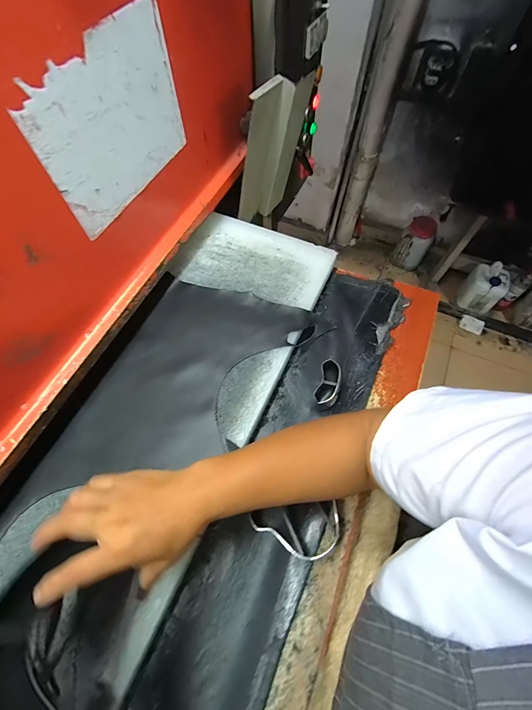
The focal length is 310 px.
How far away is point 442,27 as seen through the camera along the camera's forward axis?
1.137 metres

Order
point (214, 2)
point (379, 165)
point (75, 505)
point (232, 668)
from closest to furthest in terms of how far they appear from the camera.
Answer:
point (75, 505) → point (232, 668) → point (214, 2) → point (379, 165)

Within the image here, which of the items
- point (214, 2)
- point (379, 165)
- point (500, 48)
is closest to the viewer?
point (214, 2)

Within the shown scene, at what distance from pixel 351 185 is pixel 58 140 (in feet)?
5.554

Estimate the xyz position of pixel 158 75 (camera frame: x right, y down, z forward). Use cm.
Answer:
(-14.2, -37.0, 41.7)

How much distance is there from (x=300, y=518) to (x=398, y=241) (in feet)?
6.377

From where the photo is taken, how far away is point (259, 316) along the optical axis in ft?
1.843

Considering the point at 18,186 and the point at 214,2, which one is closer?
the point at 18,186

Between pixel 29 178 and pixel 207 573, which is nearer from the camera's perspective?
pixel 29 178

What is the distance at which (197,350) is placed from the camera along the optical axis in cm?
52.5

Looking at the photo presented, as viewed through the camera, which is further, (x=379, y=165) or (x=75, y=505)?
(x=379, y=165)

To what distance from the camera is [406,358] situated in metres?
0.556

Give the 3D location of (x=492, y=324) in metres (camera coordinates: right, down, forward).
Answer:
(1.296, -0.177, 1.801)

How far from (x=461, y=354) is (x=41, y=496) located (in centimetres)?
190.6

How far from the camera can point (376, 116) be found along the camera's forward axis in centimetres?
140.2

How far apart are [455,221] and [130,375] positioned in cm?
190.7

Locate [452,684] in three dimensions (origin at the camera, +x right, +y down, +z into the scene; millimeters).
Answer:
(100, 177, 169)

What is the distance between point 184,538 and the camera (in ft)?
0.955

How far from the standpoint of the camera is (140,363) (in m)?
0.516

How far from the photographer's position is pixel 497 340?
176.3 cm

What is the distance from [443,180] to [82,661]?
2044 millimetres

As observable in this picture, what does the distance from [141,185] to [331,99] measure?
4.429 ft

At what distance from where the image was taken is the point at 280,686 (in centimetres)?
35.3
